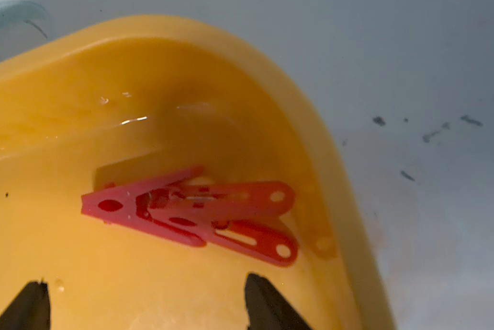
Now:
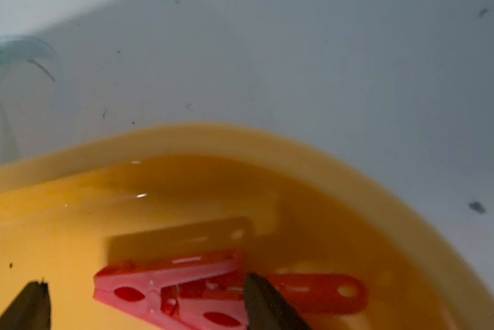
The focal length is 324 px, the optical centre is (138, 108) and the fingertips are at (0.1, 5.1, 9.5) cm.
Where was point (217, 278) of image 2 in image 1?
[178, 186]
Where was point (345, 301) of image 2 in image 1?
[275, 205]
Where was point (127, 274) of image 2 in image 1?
[108, 189]
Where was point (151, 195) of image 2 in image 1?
[126, 126]
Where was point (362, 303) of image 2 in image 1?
[289, 205]
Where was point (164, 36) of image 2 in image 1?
out of view
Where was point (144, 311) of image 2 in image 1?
[123, 217]
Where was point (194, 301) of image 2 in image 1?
[161, 210]
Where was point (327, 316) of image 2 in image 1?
[262, 217]
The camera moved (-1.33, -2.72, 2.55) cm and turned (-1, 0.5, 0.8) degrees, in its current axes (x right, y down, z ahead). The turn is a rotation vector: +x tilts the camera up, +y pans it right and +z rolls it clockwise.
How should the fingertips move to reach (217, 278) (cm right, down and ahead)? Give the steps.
In image 1: (178, 186)
Lens distortion: small
Without the rotation = (178, 186) rotated by (1, -0.5, -0.8) degrees = (176, 179)
Parallax in y = 179 − 278 = -99 px
Pixels from centre = 179 − 108 = 71 px
Depth = (focal length × move down − pixels from centre × move ahead) ÷ parallax = (324 × (-2.72) − 71 × 2.55) ÷ (-99) = (-881.28 − 181.05) ÷ (-99) = -1062.33 ÷ (-99) = 10.7 cm
Right of the camera ≈ 2.6 cm
Down from the camera ≈ 5.2 cm
From the fingertips = (right, down, depth) − fingertips = (2.6, 5.2, 10.7) − (0.1, 5.1, 9.5) = (2.5, 0.1, 1.2) cm
Is that point where the fingertips would close? maybe
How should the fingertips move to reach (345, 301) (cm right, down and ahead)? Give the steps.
In image 1: (275, 205)
Lens distortion: small
Without the rotation = (275, 205) rotated by (1, -0.5, -0.8) degrees = (272, 197)
Parallax in y = 197 − 301 = -104 px
Pixels from centre = 197 − 108 = 89 px
Depth = (focal length × move down − pixels from centre × move ahead) ÷ parallax = (324 × (-2.72) − 89 × 2.55) ÷ (-104) = (-881.28 − 226.95) ÷ (-104) = -1108.23 ÷ (-104) = 10.7 cm
Right of the camera ≈ 6.9 cm
Down from the camera ≈ 6.0 cm
From the fingertips = (right, down, depth) − fingertips = (6.9, 6.0, 10.7) − (0.1, 5.1, 9.5) = (6.8, 0.9, 1.2) cm
Is that point where the fingertips would close? no
